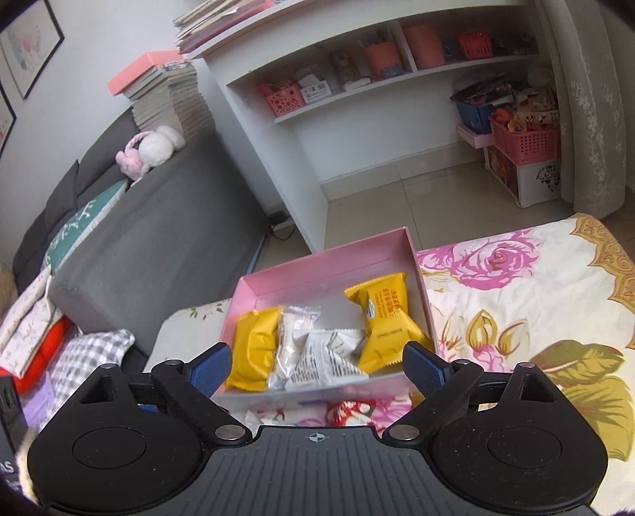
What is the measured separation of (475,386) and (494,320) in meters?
0.23

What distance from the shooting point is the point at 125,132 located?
0.77 meters

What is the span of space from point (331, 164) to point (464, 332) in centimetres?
100.8

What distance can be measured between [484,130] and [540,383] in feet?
3.25

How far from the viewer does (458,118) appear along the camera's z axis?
93.8 cm

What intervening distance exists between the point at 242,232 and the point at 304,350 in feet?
2.69

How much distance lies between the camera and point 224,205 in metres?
0.94

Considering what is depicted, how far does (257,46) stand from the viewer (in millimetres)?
519

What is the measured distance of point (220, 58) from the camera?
1.767ft

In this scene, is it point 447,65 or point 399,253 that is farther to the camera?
point 447,65

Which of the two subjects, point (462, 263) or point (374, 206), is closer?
point (462, 263)

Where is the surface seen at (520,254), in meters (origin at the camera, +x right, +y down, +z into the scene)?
(0.249, -0.024, 0.301)

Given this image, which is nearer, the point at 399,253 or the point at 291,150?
the point at 399,253

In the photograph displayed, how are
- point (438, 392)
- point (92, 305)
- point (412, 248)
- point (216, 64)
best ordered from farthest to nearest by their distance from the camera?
point (216, 64), point (92, 305), point (412, 248), point (438, 392)

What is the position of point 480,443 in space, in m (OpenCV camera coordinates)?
(0.034, 0.035, 0.048)

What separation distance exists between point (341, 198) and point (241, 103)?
2.163 feet

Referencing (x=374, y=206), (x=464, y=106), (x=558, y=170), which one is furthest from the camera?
(x=374, y=206)

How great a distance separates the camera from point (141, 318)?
1.843ft

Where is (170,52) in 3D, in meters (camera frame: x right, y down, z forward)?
(-0.493, -0.742, 0.687)

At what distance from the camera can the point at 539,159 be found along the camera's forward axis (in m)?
0.63

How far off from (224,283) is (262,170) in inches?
20.39

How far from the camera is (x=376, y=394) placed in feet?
0.82

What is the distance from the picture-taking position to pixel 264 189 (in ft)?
3.85
